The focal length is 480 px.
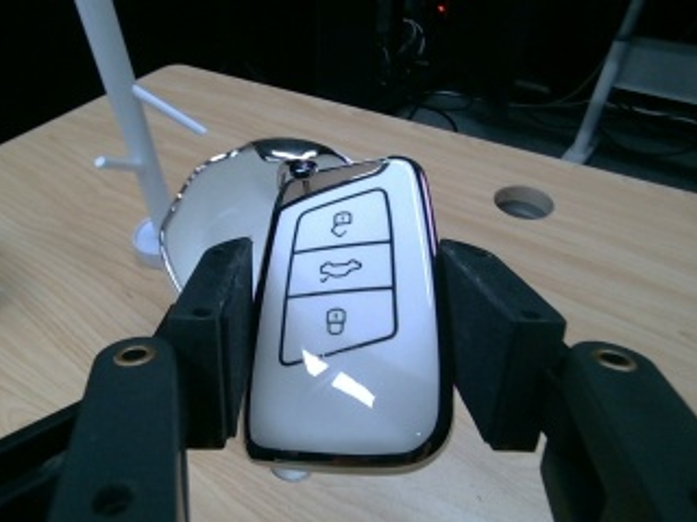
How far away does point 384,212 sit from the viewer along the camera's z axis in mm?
116

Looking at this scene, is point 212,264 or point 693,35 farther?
point 693,35

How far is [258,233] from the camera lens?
1.078 ft

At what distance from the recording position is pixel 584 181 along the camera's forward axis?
0.451 metres

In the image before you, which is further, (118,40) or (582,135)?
(582,135)

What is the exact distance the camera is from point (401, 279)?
9.9 centimetres

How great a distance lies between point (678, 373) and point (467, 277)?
11.19 inches

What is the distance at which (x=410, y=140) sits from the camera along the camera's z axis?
506mm

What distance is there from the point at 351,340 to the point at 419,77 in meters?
1.877

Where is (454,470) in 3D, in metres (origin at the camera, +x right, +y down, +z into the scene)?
(0.056, 0.112, 0.258)

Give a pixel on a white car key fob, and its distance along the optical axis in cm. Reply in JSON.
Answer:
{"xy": [347, 316], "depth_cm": 9.6}

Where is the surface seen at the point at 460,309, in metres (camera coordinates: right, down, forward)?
(0.021, 0.009, 0.093)

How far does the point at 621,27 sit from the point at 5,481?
5.534 feet

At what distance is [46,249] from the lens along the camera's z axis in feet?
1.271

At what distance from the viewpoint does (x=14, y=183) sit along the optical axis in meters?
0.459

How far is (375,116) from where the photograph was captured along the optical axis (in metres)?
0.546

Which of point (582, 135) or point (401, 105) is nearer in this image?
point (582, 135)

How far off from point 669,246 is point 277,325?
0.389 meters
